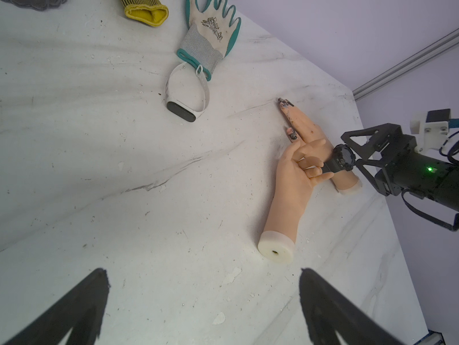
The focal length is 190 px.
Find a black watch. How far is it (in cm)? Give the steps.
Position in the image: (342, 159)
Opposite edges: (336, 145), (339, 170)
Span in the image = sqrt((339 - 336)^2 + (170 - 145)^2) = 25 px
Physical span ≈ 5.1 cm
Depth = focal length * physical span / span in the image = 190 * 5.1 / 25 = 38.8 cm
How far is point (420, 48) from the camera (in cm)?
60.1
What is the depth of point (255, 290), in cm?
27.2
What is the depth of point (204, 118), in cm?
31.7
